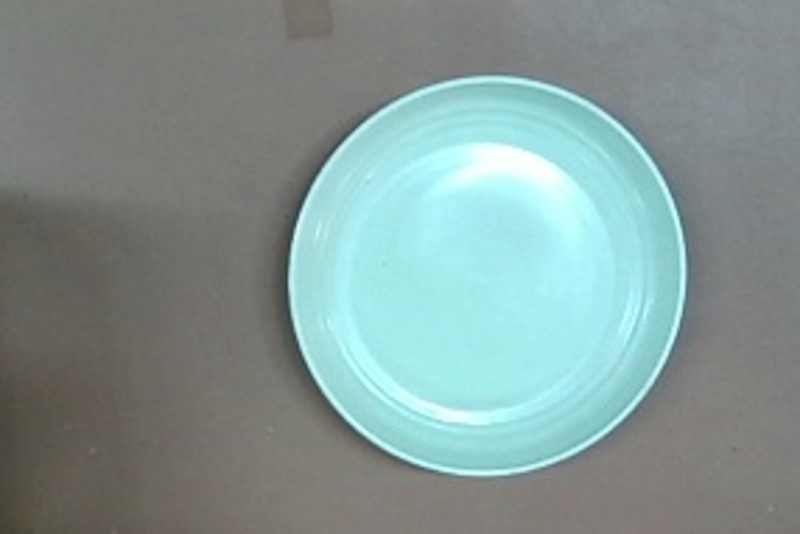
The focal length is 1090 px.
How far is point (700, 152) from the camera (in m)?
0.56
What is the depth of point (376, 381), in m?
0.56
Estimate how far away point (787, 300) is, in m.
0.58
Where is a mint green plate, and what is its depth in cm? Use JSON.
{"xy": [488, 239], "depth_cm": 55.4}
